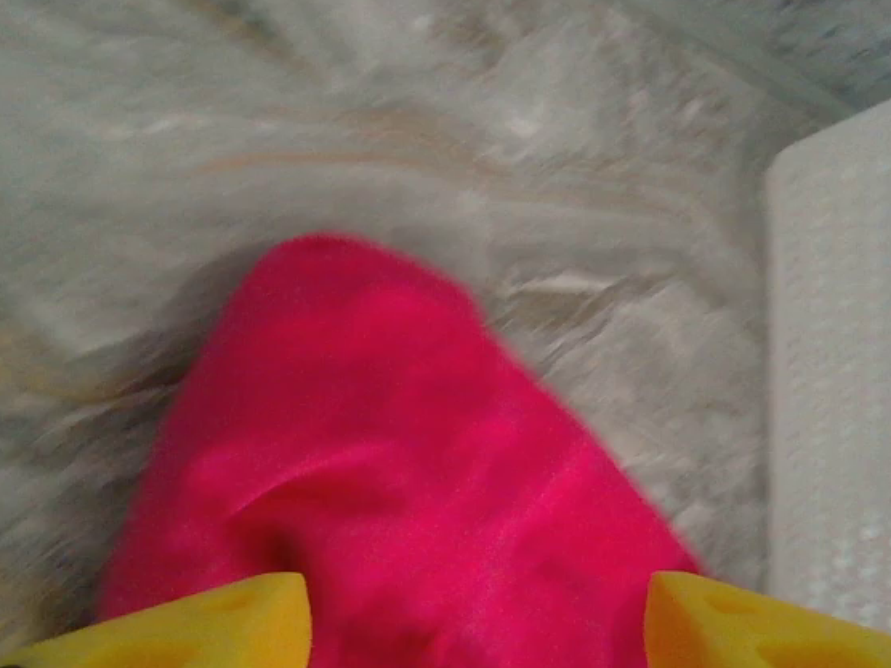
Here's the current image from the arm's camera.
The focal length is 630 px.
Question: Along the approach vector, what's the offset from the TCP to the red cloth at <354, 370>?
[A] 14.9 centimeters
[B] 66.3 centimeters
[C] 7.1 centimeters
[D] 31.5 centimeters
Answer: C

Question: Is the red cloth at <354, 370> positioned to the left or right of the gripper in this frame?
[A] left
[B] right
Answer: A

